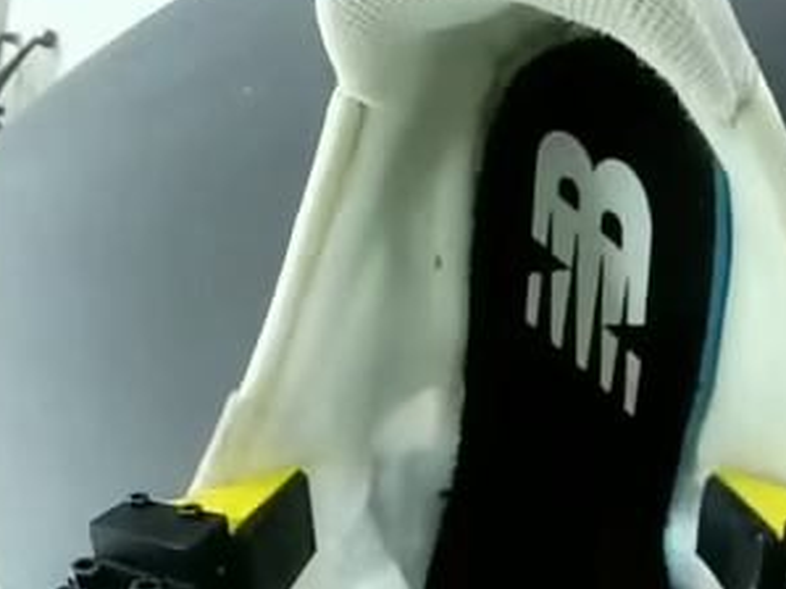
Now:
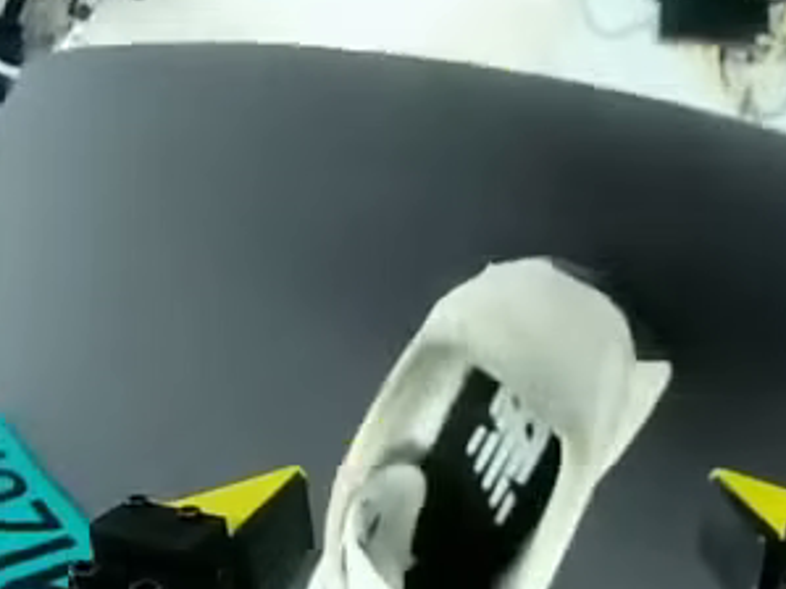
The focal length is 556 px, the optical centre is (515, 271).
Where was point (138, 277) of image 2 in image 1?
[75, 355]
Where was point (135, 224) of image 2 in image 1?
[54, 299]
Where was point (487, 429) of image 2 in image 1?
[543, 258]
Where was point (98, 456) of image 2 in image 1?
out of view
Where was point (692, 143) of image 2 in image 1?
out of view
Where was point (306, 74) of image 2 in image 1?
[166, 27]
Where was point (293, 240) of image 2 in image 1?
[207, 201]
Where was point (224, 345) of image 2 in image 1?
[181, 377]
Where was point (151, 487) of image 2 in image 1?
out of view
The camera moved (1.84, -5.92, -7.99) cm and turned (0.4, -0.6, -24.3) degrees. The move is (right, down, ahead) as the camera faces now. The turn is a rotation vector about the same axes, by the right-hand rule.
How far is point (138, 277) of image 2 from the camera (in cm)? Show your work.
In image 1: (75, 355)
Lens distortion: too large to triangulate
Depth by eye ≈ 31.4 cm
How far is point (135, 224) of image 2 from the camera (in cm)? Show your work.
In image 1: (54, 299)
Lens distortion: too large to triangulate
Depth by eye ≈ 31.8 cm
